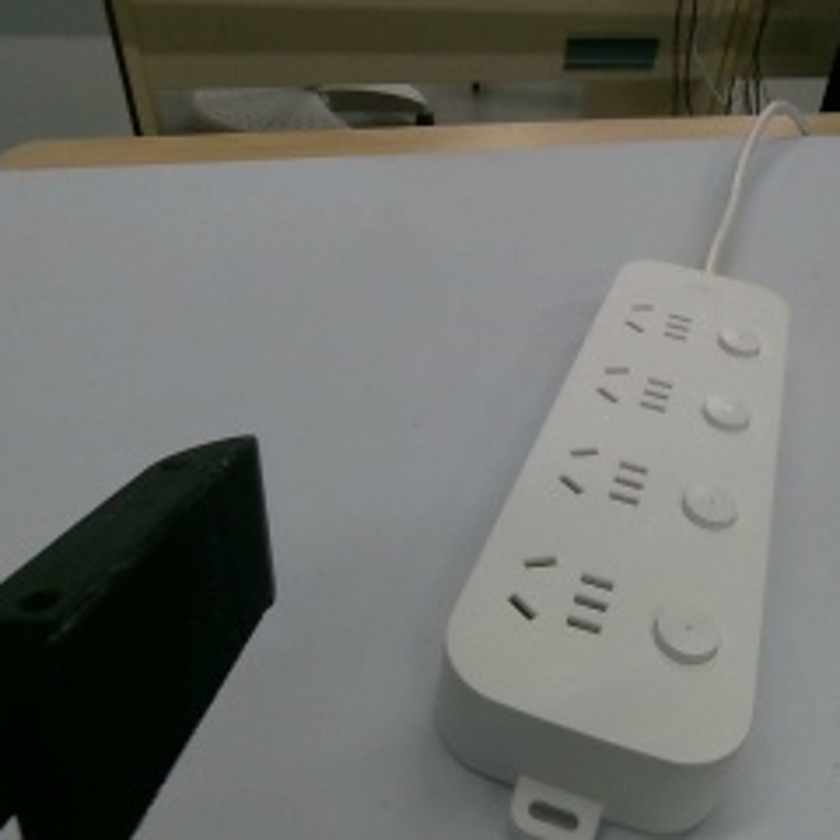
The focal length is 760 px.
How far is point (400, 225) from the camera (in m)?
0.372
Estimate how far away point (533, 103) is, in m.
2.013
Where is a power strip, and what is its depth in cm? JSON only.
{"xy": [603, 635], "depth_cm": 17.0}
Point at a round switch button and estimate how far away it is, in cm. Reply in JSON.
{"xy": [684, 631], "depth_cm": 17.0}
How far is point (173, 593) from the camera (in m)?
0.075
